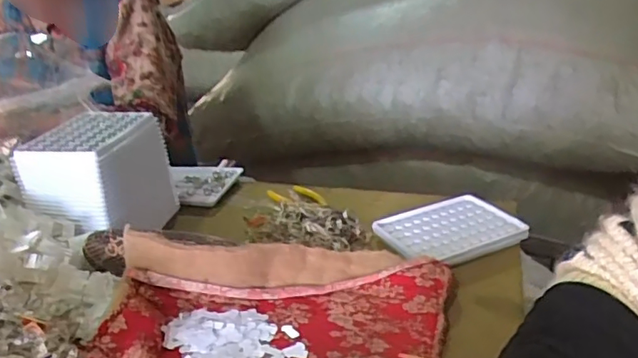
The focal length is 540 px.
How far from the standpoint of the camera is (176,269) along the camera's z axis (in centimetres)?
44.8

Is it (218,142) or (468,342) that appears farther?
(218,142)

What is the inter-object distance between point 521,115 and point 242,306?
0.958 m

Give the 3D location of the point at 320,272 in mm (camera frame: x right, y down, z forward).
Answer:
(1, 84, 488)

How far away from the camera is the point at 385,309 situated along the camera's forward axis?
454 millimetres

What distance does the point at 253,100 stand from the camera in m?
1.253

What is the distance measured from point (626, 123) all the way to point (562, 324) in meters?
1.004

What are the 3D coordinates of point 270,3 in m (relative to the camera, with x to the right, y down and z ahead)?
(-0.115, -0.412, 1.275)

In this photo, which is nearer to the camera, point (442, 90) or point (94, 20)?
point (94, 20)

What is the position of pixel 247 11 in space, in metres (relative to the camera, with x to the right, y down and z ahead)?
(-0.172, -0.406, 1.318)

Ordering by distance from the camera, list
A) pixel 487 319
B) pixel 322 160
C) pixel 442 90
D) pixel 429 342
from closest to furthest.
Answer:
pixel 429 342
pixel 487 319
pixel 442 90
pixel 322 160

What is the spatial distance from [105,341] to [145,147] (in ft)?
0.664

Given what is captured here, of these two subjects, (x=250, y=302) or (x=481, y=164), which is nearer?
(x=250, y=302)

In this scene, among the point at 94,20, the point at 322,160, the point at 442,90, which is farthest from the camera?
the point at 322,160

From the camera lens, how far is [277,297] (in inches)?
18.45

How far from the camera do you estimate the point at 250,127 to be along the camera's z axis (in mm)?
1318

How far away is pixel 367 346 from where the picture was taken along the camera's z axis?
0.415m

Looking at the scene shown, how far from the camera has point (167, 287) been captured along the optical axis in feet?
1.494

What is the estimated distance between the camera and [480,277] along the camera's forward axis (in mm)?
509

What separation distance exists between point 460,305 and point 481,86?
3.044ft

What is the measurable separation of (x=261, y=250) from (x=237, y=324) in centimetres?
6.4

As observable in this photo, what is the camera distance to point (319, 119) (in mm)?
1283

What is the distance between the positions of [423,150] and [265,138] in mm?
399
